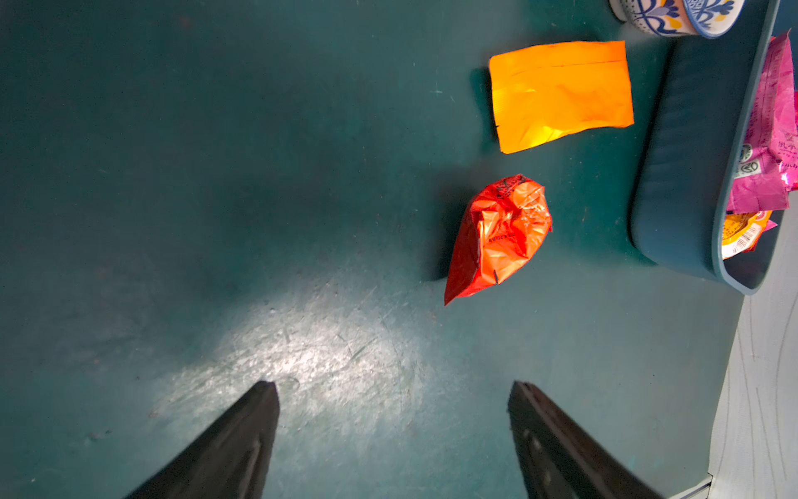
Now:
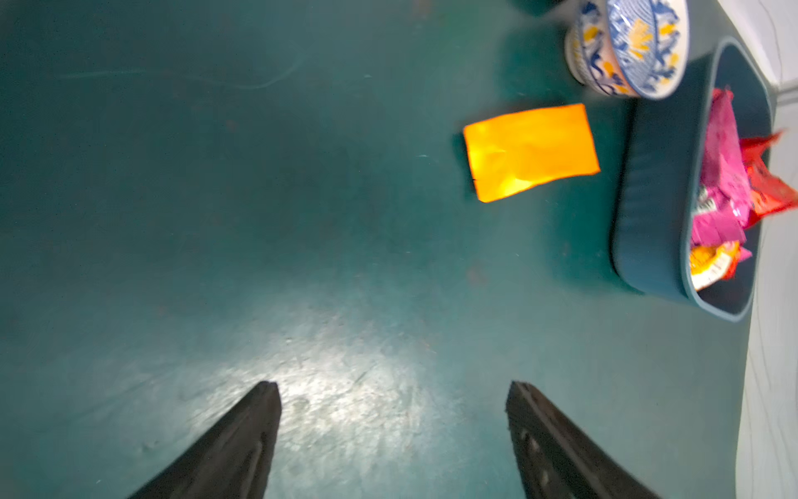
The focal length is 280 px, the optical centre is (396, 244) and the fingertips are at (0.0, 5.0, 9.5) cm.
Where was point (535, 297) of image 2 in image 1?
[549, 266]
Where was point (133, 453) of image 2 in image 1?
[78, 446]
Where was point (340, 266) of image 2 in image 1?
[335, 223]
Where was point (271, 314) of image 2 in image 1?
[250, 280]
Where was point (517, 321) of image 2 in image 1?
[529, 292]
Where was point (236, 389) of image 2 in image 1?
[208, 368]
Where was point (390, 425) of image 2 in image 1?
[390, 403]
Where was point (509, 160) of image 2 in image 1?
[537, 103]
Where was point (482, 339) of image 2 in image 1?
[492, 311]
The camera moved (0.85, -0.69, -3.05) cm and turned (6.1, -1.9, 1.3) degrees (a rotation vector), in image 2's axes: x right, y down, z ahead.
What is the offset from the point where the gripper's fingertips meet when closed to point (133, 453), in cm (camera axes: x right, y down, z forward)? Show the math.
In image 1: (78, 446)
Lens distortion: small
With the camera's turn undone = (78, 446) rotated by (-6.1, 1.9, -1.3) degrees = (77, 494)
Shift in x = 77 − 133 = -56 px
Pixels from centre = 77 − 396 = -319 px
Depth = (focal length × move right − pixels from centre × move ahead) / shift = (280 × 0.85 − (-319) × (-3.05)) / (-56) = (238 − 972.95) / (-56) = -734.95 / (-56) = 13.1 cm
Right of the camera ≈ -12.4 cm
Down from the camera ≈ 9.2 cm
From the fingertips = (right, down, depth) − fingertips = (-12.4, 9.2, 13.1) − (0.0, 5.0, 9.5) = (-12.4, 4.2, 3.6) cm
Between the fingers? no
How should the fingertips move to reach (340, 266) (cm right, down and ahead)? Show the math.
In image 1: (335, 223)
Lens distortion: small, but non-square pixels can throw off triangulation
Depth ≈ 17.7 cm
Right of the camera = (x − centre x) × depth / focal length = (340 − 396) × 17.7 / 280 = -3.5 cm
Down from the camera = (y − centre y) × depth / focal length = (266 − 244) × 17.7 / 280 = 1.4 cm
From the fingertips = (right, down, depth) − fingertips = (-3.5, 1.4, 17.7) − (0.0, 5.0, 9.5) = (-3.5, -3.6, 8.2) cm
Between the fingers? no
